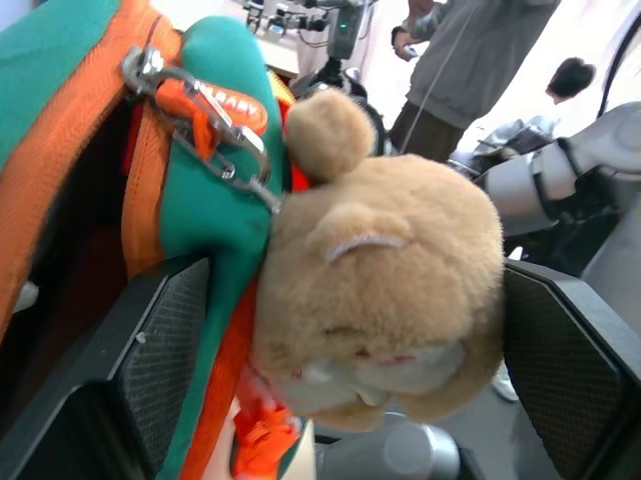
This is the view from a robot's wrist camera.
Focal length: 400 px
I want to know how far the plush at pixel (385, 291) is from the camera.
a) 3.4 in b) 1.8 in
a
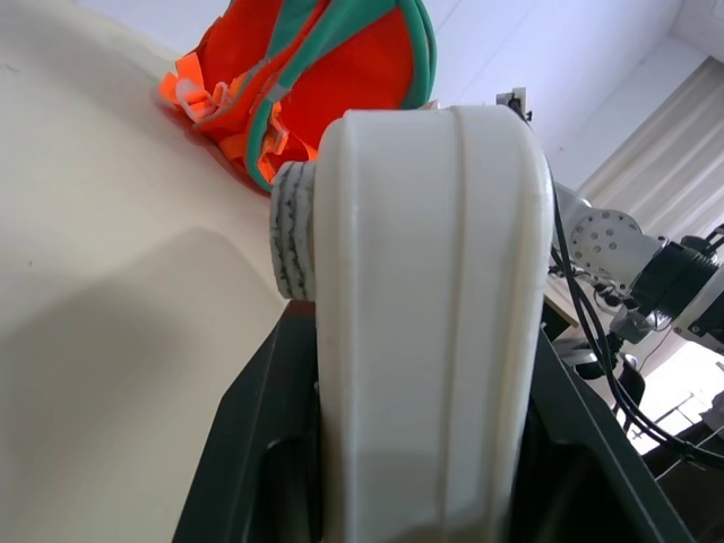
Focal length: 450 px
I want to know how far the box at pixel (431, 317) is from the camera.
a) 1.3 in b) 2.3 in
b
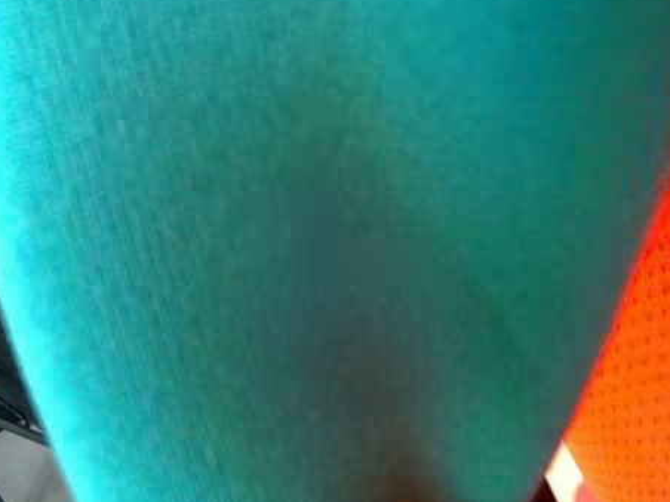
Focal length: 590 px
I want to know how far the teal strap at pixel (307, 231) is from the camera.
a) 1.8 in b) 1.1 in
a
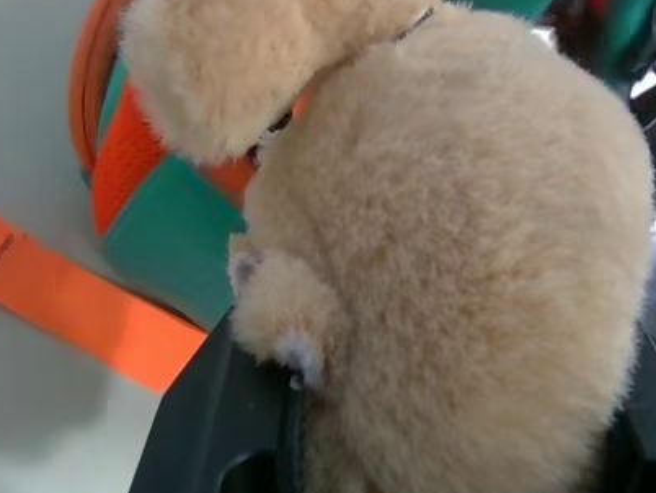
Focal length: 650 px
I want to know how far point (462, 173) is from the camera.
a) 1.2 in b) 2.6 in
b
